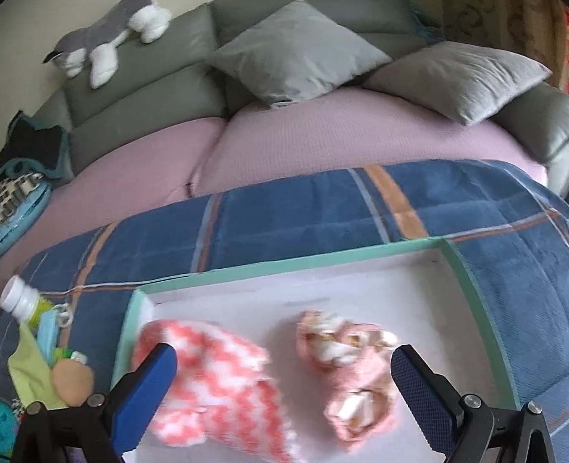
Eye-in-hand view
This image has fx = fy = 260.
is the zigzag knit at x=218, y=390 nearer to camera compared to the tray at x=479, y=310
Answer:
Yes.
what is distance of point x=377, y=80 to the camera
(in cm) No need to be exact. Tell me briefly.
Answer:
Roughly 59 cm from the viewpoint.
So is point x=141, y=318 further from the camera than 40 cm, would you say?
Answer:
No.
